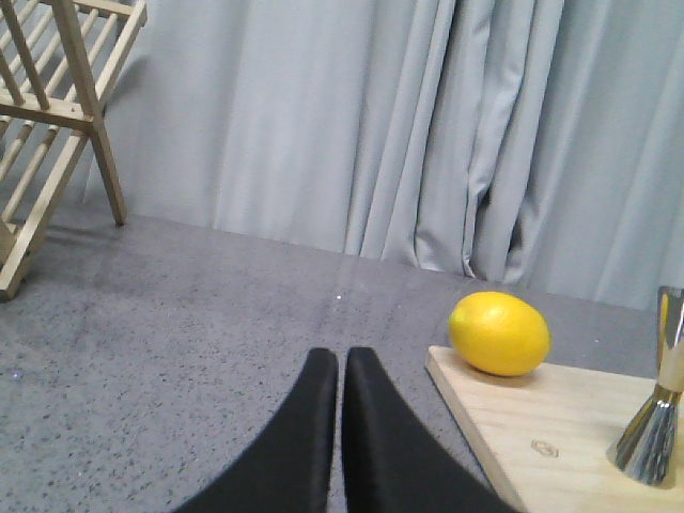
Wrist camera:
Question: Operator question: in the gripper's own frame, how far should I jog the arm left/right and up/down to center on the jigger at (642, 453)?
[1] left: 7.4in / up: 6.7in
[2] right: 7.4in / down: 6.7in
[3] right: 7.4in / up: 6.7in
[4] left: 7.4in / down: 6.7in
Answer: 2

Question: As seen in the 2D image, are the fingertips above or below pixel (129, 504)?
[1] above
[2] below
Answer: 1

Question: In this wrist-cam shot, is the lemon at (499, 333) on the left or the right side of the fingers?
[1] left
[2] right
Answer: 2

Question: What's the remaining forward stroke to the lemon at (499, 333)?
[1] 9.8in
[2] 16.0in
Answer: 1

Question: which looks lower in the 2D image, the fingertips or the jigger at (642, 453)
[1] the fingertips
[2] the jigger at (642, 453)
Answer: 2

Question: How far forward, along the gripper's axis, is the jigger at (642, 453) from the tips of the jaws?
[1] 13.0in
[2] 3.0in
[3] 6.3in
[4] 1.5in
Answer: 3

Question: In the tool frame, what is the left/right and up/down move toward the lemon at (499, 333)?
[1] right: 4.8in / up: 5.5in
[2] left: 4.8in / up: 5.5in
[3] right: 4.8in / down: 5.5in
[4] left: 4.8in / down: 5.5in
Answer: 3

